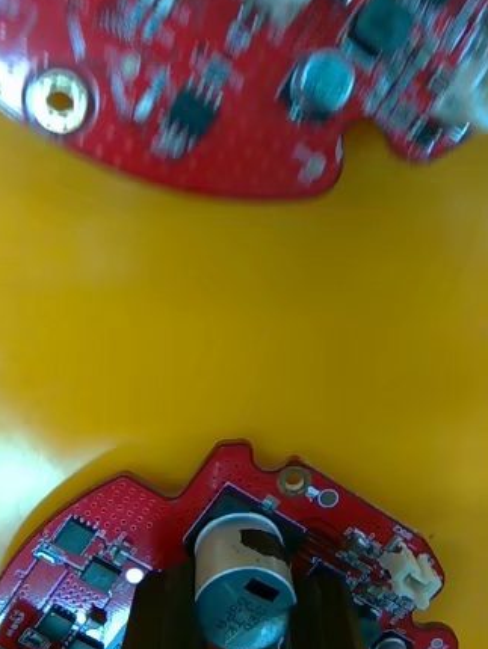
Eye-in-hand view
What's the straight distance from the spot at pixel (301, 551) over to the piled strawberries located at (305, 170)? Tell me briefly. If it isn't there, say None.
None
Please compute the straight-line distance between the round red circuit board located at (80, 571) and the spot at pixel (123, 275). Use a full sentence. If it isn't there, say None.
The distance of the round red circuit board located at (80, 571) from the spot at pixel (123, 275) is about 53 mm.
